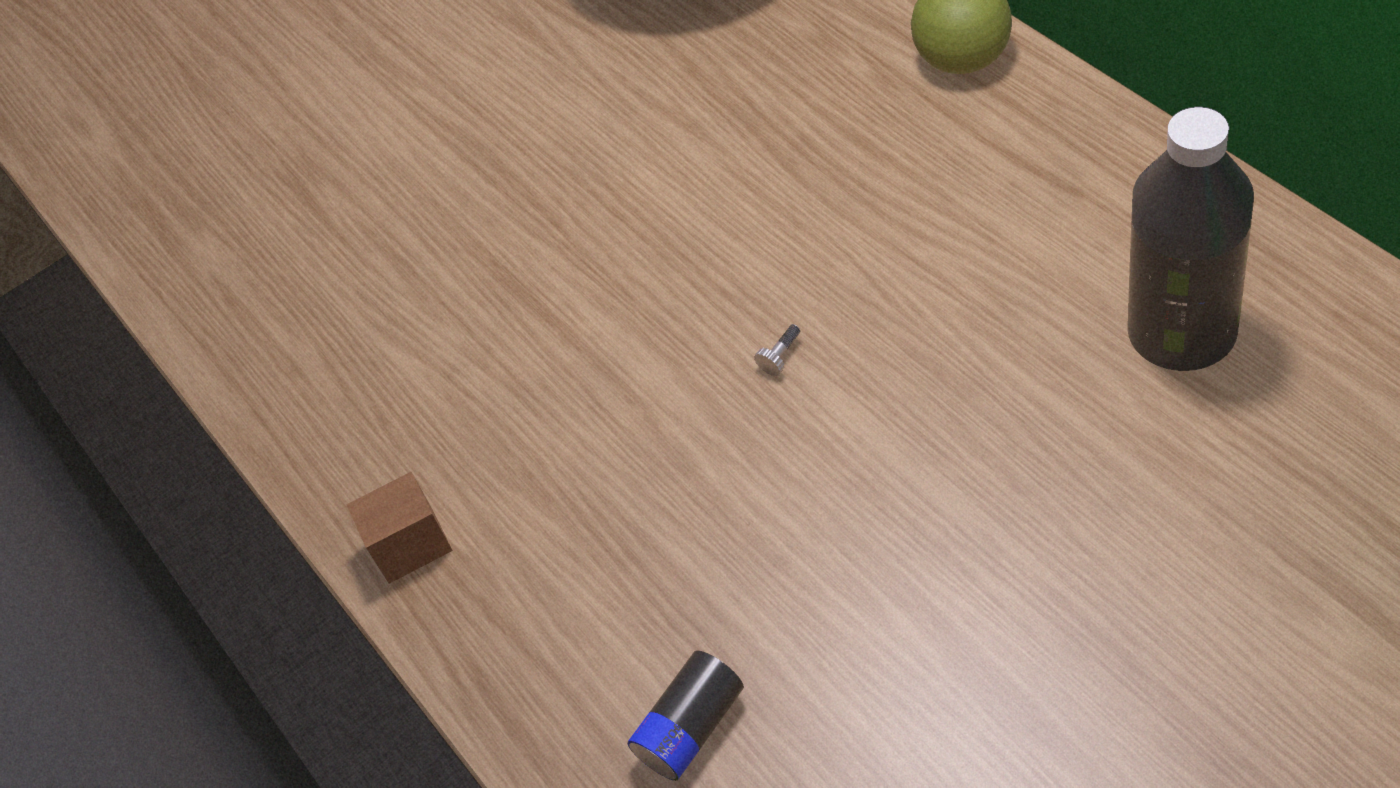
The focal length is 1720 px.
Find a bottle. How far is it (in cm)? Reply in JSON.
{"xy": [1189, 247], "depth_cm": 91.4}
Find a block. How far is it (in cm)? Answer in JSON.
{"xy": [399, 527], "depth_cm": 98.2}
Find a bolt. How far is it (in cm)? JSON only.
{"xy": [775, 354], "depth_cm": 103.8}
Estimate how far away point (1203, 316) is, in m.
0.96
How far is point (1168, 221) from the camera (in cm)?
91.0
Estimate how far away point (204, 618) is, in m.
1.77
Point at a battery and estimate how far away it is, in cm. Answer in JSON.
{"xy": [685, 715], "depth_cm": 89.2}
